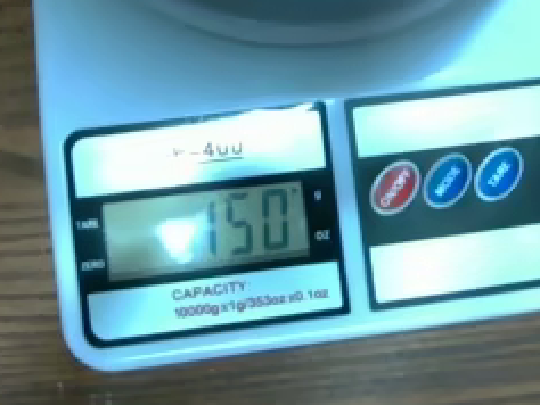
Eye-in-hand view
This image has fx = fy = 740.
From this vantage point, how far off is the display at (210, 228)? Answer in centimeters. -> ~19 cm
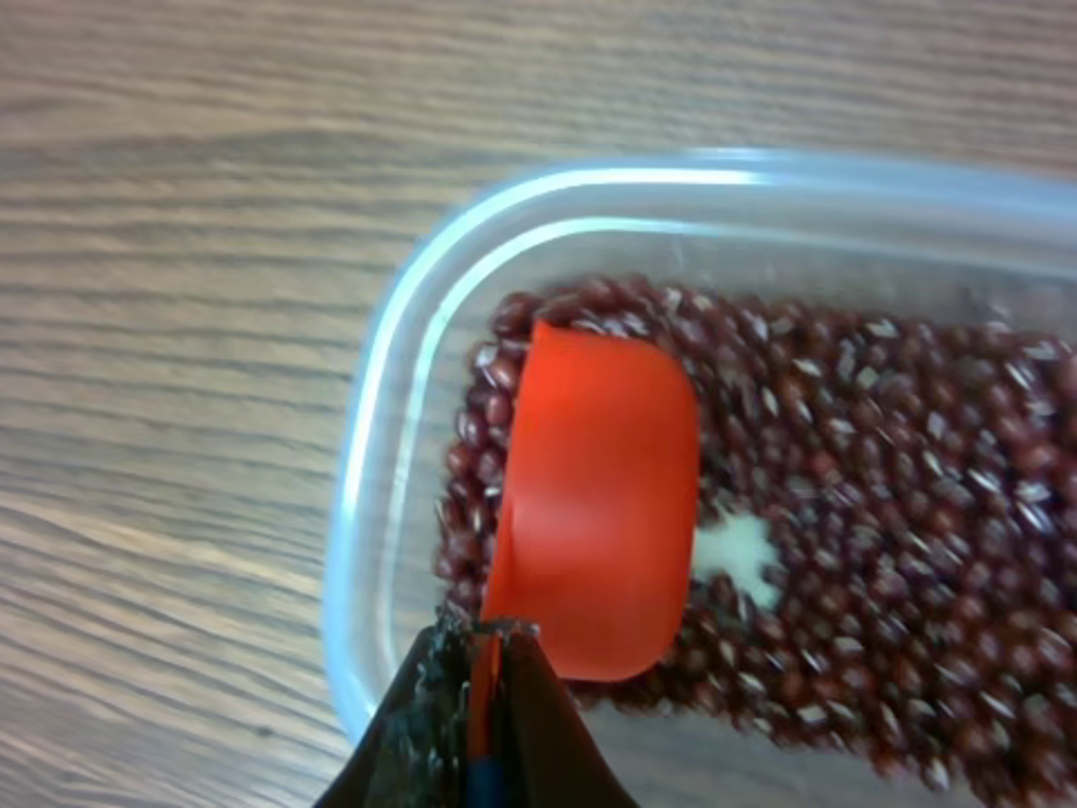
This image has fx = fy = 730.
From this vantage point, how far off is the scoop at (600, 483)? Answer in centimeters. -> ~12 cm
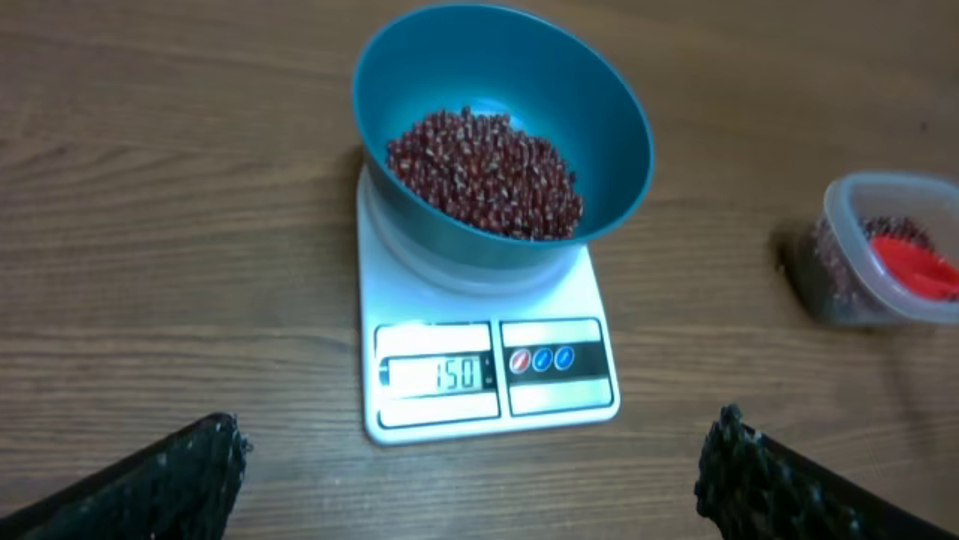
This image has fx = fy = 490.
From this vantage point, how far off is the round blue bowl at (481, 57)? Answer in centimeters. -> ~32 cm
